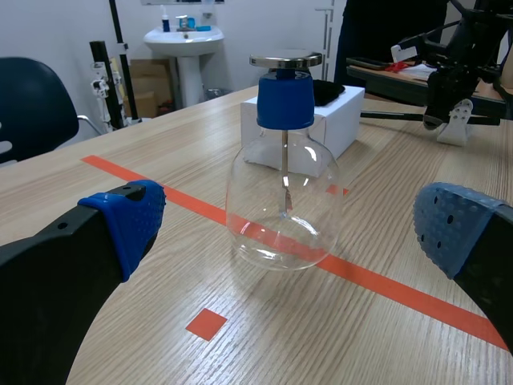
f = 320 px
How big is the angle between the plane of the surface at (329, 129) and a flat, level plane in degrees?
about 89°
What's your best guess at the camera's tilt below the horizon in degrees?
about 31°
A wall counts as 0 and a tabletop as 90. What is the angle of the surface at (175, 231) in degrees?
about 90°
